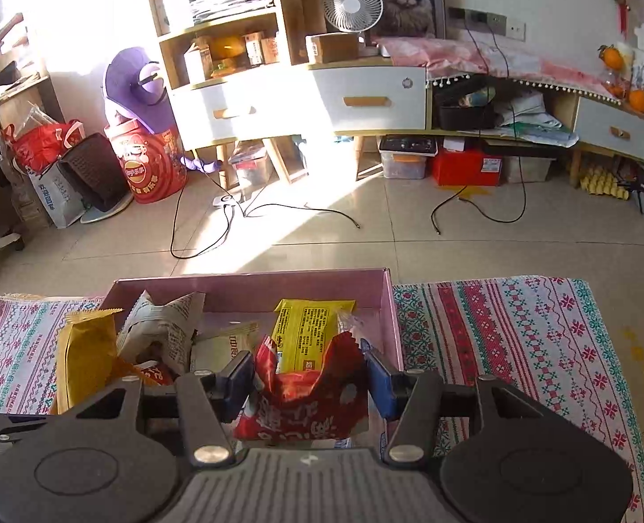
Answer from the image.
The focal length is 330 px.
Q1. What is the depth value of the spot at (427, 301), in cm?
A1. From the viewpoint of this photo, the spot at (427, 301) is 27.5 cm away.

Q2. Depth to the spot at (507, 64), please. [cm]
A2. Along the camera's viewing axis, the spot at (507, 64) is 74.4 cm out.

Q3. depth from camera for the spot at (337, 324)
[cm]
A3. The spot at (337, 324) sits 22.1 cm from the camera.

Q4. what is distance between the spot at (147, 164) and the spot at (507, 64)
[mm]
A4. The segment joining the spot at (147, 164) and the spot at (507, 64) has a length of 1259 mm.

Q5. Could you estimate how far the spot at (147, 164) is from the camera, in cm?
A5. Along the camera's viewing axis, the spot at (147, 164) is 106.6 cm out.

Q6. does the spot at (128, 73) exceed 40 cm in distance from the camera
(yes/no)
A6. Yes.

